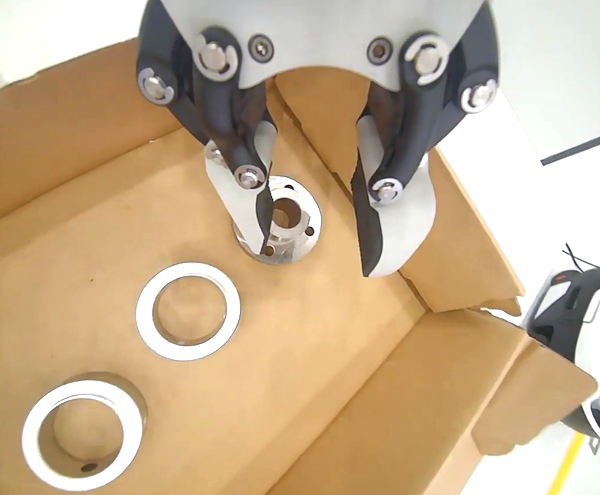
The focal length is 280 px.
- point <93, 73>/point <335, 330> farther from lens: point <335, 330>
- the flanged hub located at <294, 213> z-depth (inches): 7.1
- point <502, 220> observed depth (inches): 10.1
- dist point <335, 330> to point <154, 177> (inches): 5.7
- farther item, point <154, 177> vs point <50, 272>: point <154, 177>
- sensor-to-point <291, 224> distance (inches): 7.0
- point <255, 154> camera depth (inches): 3.3
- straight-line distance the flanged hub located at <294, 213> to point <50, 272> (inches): 5.1
